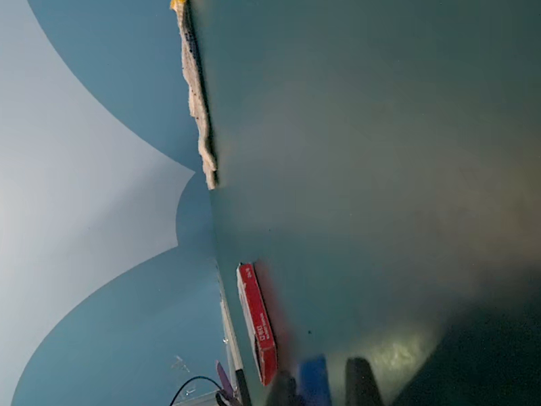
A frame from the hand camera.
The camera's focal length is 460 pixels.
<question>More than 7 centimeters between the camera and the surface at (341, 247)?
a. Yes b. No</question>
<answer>a. Yes</answer>
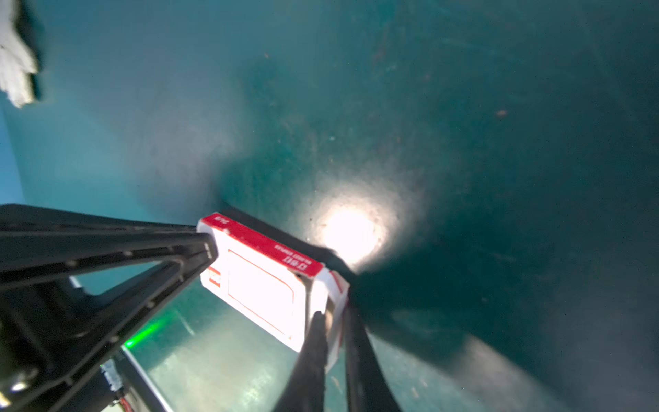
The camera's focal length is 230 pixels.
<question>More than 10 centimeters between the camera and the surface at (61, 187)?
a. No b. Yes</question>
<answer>b. Yes</answer>
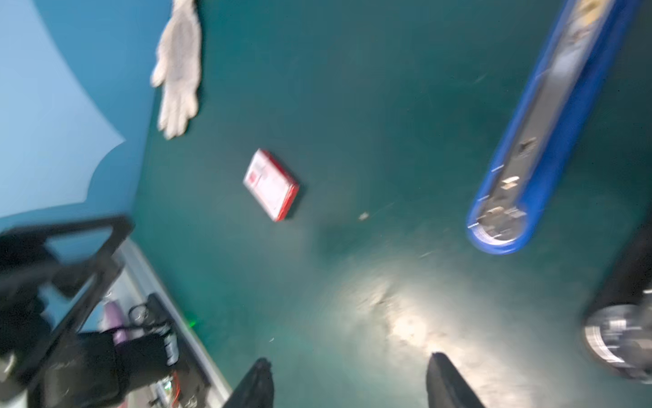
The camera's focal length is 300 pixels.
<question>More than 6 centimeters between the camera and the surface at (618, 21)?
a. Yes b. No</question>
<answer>a. Yes</answer>
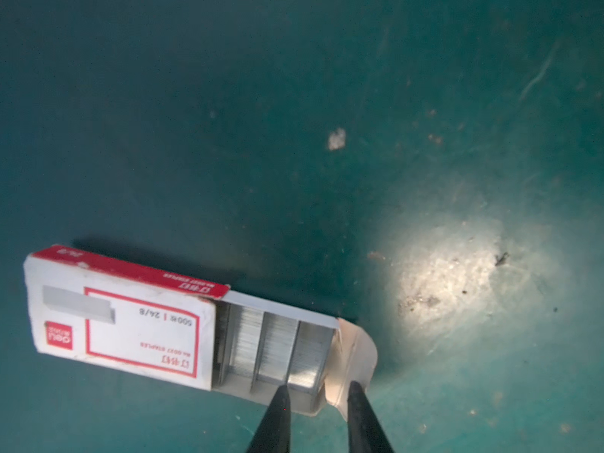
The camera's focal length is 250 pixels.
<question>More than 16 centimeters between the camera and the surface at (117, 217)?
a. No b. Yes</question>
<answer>a. No</answer>
